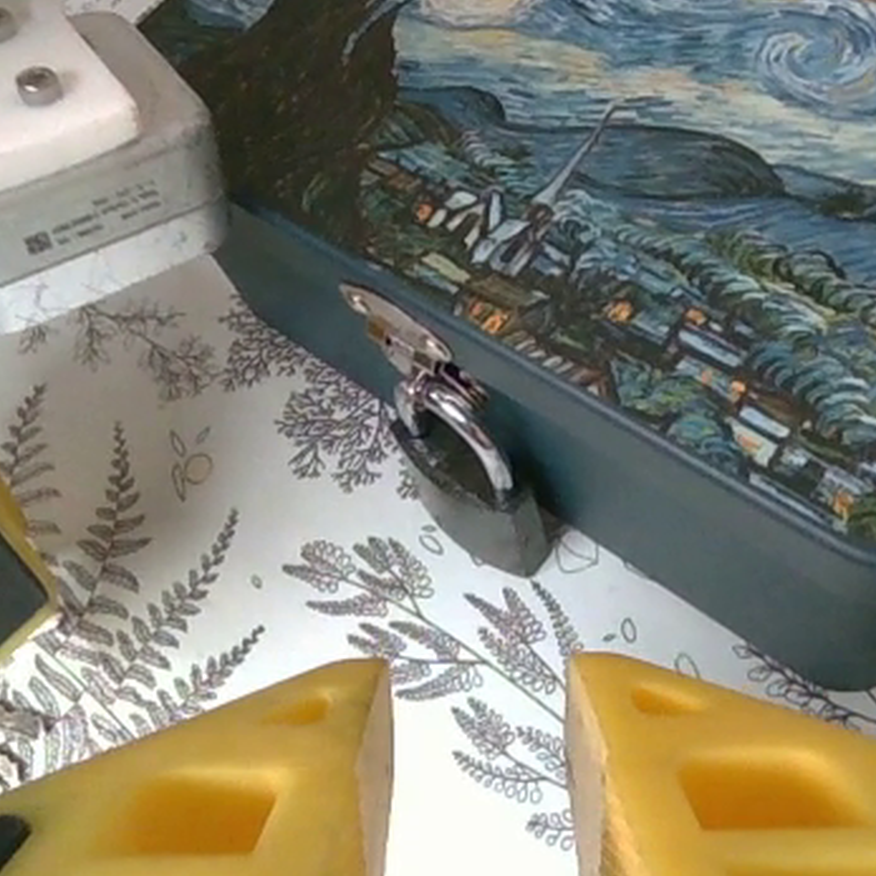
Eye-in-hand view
What's the left-right and up-down distance between where the gripper is pointing and the dark blue starry-night box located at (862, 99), in m? Answer: 0.058 right, 0.040 up
From this vantage point, how far off is the dark blue starry-night box, in m? Answer: 0.146
If the gripper moves 0.03 metres in the direction it points, is it still short of the dark-grey padlock, or not? (Y/N) Answer: Y
